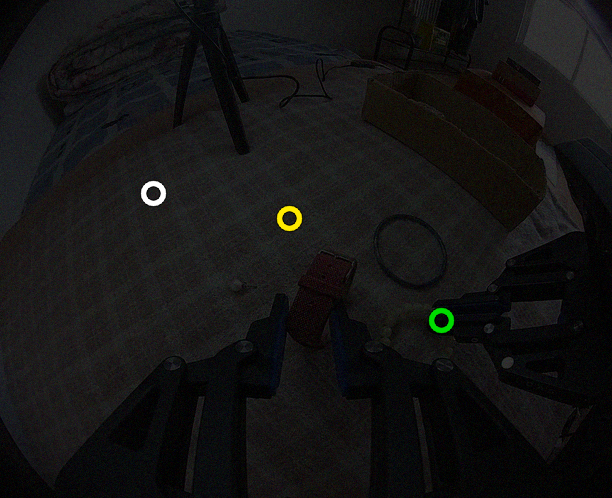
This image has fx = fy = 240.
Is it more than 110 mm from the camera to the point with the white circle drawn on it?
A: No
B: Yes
B
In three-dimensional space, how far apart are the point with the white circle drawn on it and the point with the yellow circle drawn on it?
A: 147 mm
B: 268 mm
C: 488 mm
A
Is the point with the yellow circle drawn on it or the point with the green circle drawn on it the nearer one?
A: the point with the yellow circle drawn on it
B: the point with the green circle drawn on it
B
